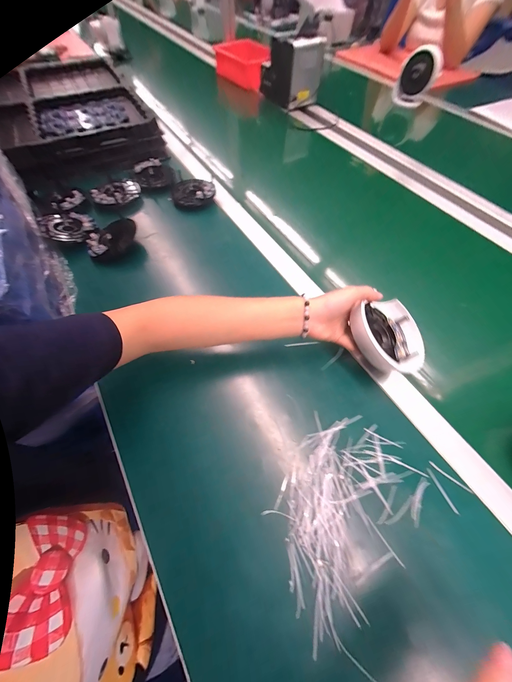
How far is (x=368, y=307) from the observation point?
0.355 meters

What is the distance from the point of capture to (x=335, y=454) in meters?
0.297

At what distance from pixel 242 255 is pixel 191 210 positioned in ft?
0.557

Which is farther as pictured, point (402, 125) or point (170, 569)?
point (402, 125)

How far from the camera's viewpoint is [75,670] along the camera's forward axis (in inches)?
6.77

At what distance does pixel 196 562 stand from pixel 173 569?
2.2 cm

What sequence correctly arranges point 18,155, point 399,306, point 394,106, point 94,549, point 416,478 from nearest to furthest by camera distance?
point 94,549 → point 416,478 → point 399,306 → point 18,155 → point 394,106

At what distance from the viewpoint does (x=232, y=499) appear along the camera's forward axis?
276 millimetres

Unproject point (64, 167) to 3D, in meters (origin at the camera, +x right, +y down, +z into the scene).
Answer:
(-0.425, -0.385, 0.523)

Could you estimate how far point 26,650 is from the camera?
165 millimetres

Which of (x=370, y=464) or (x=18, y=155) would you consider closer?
(x=370, y=464)

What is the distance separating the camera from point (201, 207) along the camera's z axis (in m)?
0.519

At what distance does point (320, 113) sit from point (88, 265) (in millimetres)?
988

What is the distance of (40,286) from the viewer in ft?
1.164

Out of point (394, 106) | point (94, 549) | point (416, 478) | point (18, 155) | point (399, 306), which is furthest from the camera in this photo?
point (394, 106)

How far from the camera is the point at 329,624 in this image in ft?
0.740

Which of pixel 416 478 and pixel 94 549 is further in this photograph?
pixel 416 478

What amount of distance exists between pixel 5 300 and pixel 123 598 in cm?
34.6

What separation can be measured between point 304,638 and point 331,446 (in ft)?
0.570

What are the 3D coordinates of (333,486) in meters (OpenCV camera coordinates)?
(0.091, 0.172, 0.279)

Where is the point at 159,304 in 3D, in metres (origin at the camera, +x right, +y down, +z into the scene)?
(-0.110, -0.041, 0.269)

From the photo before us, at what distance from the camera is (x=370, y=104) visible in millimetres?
1330

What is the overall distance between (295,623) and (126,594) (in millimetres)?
171
